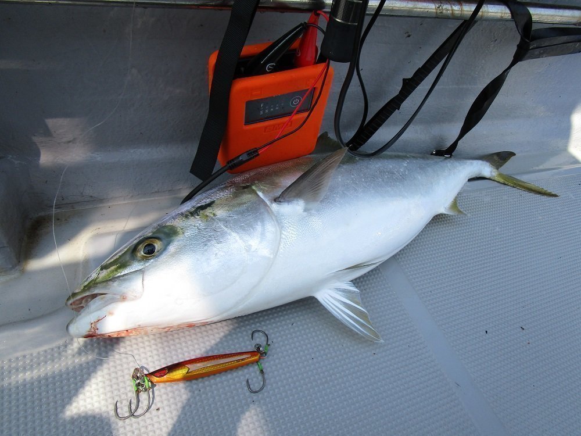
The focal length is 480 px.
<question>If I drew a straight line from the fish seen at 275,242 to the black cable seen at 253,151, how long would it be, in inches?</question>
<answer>~5.2 in.</answer>
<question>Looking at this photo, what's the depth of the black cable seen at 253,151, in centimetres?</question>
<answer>~64.9 cm.</answer>
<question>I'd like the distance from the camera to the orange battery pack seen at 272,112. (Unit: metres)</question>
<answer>~0.649 m.</answer>
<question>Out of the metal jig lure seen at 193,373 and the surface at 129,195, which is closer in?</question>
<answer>The metal jig lure seen at 193,373.</answer>
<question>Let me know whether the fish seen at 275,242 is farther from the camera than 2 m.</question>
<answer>No.</answer>
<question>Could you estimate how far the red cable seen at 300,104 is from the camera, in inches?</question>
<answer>~25.8 in.</answer>
